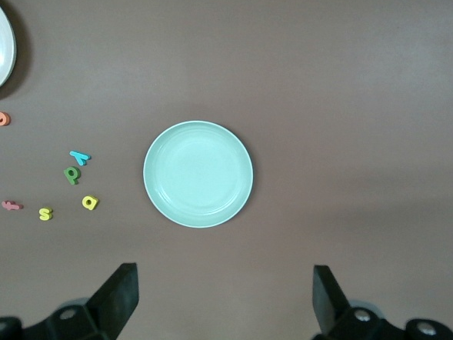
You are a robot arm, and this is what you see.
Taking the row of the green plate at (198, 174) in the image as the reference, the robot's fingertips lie below it.
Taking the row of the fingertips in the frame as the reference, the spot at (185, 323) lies below it.
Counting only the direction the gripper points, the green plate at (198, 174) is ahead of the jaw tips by 0.400 m.
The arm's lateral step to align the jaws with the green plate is 0.079 m to the left.
